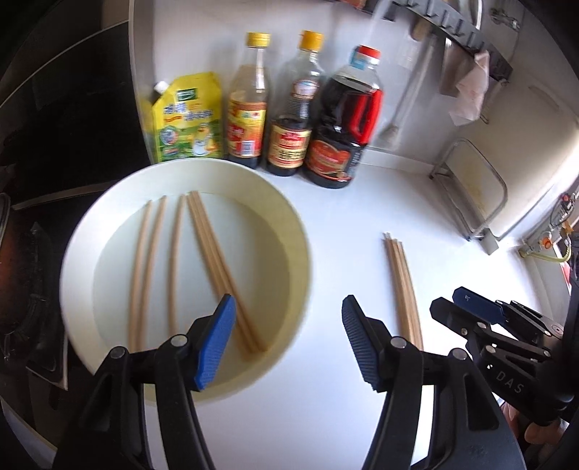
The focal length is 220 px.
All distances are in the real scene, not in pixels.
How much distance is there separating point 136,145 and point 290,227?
29.0 centimetres

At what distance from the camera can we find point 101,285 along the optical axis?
201 millimetres

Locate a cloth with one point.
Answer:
[470, 90]

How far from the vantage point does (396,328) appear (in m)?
0.266

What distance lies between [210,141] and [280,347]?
13.76 inches

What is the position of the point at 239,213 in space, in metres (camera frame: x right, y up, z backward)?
(-0.069, 0.040, -0.298)

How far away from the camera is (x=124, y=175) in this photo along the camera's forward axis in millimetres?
312

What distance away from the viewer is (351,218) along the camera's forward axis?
1.193 ft

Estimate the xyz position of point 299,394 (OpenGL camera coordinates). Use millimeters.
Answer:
(12, -169, -203)

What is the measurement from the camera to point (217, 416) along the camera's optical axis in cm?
17.3

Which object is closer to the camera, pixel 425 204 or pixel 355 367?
pixel 355 367

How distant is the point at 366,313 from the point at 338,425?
15.3 cm

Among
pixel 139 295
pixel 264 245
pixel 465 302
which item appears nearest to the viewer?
pixel 465 302

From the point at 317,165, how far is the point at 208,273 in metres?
0.254

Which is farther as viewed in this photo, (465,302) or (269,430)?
(269,430)

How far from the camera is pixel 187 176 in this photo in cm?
28.1

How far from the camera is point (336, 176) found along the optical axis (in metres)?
0.371

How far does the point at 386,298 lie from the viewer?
28.9 centimetres
